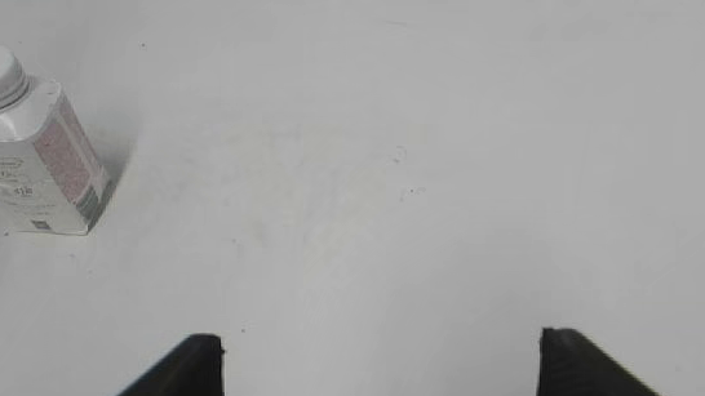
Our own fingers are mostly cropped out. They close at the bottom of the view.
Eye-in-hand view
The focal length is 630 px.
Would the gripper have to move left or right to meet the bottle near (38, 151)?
Pretty sure it's left.
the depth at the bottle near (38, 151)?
It's roughly 37.6 centimeters from the lens.
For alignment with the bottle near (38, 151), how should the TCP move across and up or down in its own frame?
It's 19.8 centimeters left and 3.2 centimeters down in the gripper's frame.
